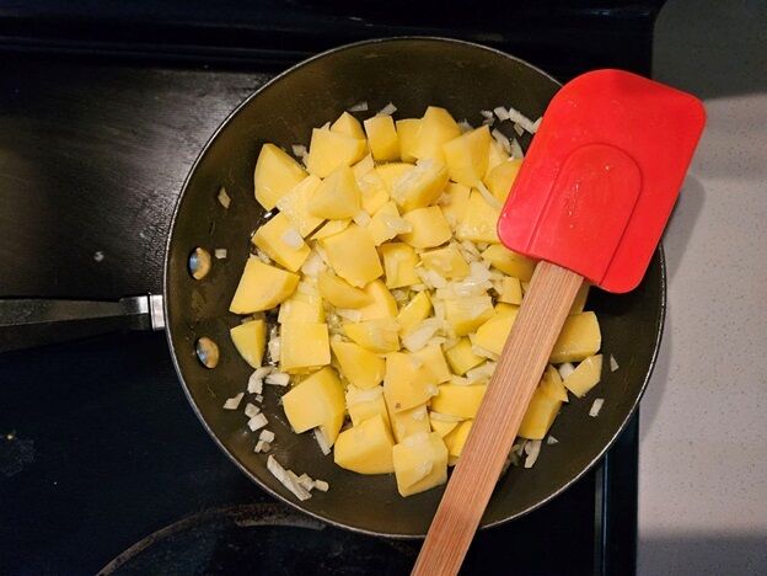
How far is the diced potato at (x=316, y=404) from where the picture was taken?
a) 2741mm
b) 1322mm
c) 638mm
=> c
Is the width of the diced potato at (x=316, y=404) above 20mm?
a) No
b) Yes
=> b
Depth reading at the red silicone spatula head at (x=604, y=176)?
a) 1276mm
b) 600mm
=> b
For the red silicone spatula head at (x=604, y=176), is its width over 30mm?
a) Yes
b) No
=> a
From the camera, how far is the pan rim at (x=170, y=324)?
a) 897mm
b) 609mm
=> b
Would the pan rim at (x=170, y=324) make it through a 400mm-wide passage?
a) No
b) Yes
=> b
